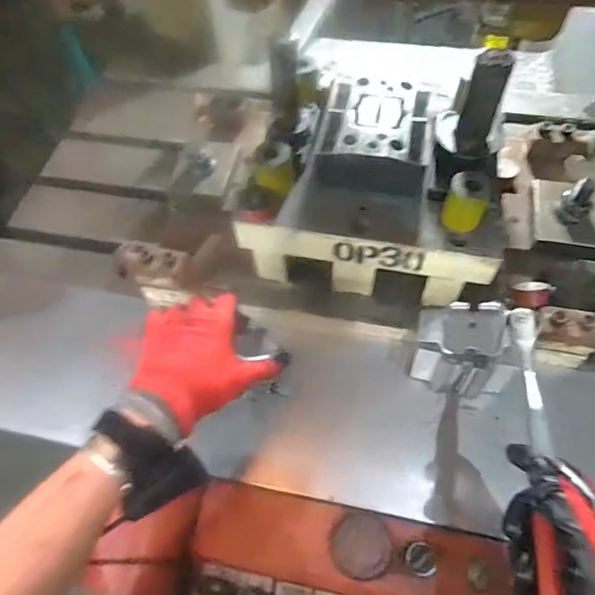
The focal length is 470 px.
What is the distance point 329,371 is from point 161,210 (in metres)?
0.34

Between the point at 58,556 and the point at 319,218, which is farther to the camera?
the point at 319,218

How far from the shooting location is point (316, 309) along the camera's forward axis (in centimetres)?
61.1

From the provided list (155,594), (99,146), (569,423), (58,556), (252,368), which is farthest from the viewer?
(99,146)

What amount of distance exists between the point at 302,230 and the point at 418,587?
1.249 feet

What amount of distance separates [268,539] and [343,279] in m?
0.30

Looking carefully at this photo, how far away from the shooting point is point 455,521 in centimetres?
50.0

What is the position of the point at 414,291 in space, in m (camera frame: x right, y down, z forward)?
(0.143, -0.007, 0.578)

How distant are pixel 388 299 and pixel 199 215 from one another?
11.16 inches

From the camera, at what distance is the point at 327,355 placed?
0.59m

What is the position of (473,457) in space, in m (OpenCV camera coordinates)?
(0.204, 0.186, 0.550)

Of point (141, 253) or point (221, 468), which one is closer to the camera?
point (221, 468)

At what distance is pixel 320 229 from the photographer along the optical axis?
522 mm

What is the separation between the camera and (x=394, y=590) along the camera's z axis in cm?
46.8

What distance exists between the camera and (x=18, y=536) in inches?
12.67

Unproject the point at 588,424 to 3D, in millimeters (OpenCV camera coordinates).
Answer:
(346, 151, 563)

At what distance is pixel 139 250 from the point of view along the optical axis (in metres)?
0.59

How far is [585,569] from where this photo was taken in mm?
277

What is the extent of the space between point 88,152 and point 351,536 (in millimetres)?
721

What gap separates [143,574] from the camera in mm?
480

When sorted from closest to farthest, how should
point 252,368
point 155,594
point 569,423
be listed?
point 252,368
point 155,594
point 569,423

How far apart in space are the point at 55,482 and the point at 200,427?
0.21 meters

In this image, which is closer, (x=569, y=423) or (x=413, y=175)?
(x=413, y=175)
